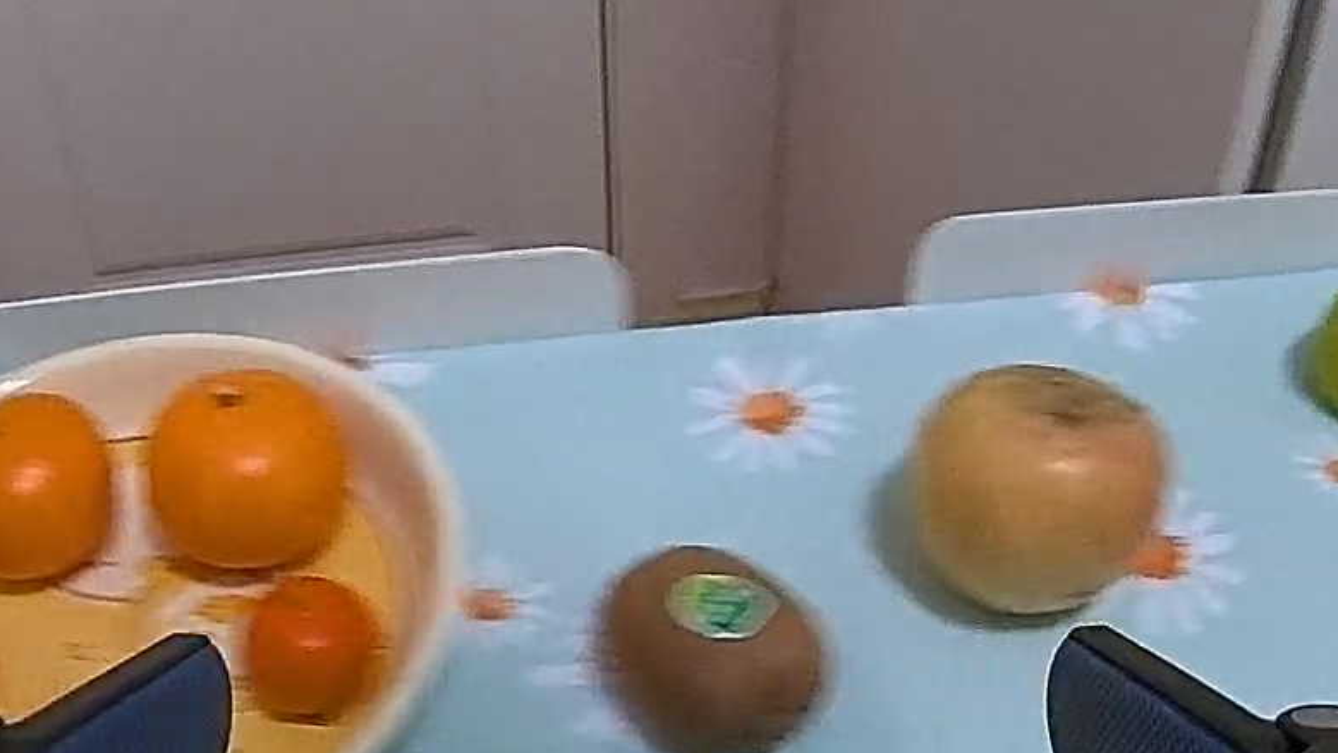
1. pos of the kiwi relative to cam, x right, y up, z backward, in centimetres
(1.7, -7.4, -31.0)
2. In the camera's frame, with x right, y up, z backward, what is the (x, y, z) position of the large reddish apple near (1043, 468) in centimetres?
(10.6, -3.1, -32.5)
